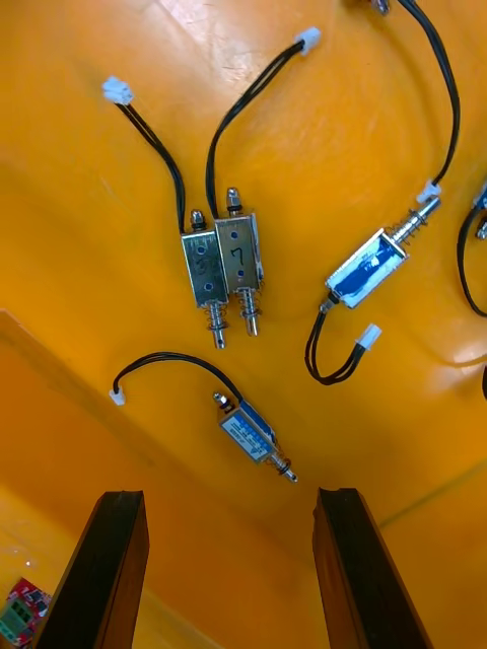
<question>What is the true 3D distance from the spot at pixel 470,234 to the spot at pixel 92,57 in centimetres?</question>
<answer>16.1</answer>
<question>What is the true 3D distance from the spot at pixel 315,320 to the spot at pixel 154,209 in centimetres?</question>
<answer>8.2</answer>
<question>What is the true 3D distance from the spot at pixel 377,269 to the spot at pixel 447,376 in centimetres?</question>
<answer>7.1</answer>
